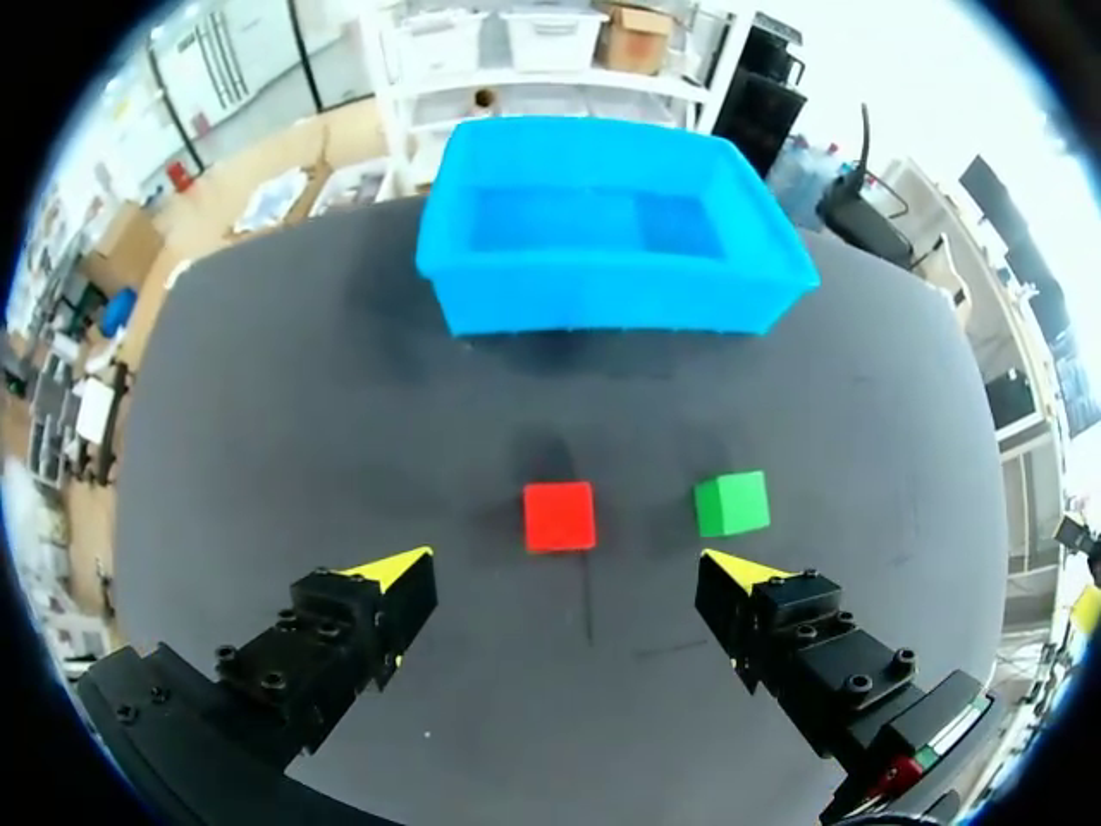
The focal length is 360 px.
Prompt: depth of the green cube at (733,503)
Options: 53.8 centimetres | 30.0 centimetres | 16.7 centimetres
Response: 16.7 centimetres

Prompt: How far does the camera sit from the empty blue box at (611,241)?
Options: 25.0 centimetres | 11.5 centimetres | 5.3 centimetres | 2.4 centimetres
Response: 25.0 centimetres

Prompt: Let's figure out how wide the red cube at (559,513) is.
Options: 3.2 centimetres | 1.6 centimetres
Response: 3.2 centimetres

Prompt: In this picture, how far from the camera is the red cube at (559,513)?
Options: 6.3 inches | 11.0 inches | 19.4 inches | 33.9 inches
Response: 6.3 inches

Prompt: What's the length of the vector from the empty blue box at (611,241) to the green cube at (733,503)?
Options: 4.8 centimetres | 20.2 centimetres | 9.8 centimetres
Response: 20.2 centimetres

